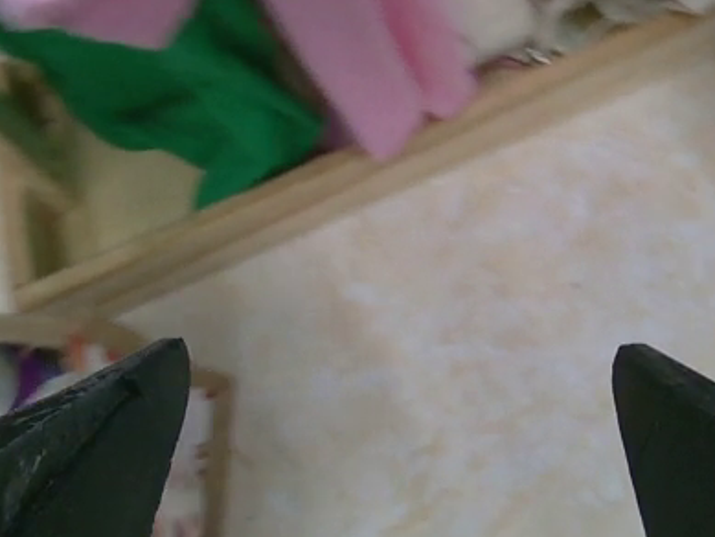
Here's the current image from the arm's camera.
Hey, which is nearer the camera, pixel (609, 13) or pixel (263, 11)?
Going with pixel (263, 11).

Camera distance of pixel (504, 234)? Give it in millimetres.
It's 460 mm away.

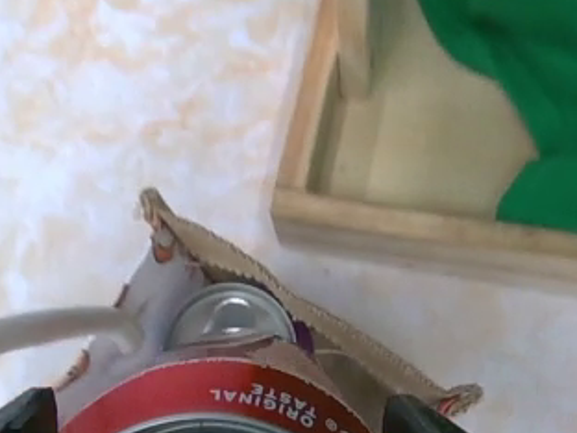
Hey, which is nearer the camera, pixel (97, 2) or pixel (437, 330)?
Going with pixel (437, 330).

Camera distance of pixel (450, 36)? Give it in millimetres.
It's 438 mm away.

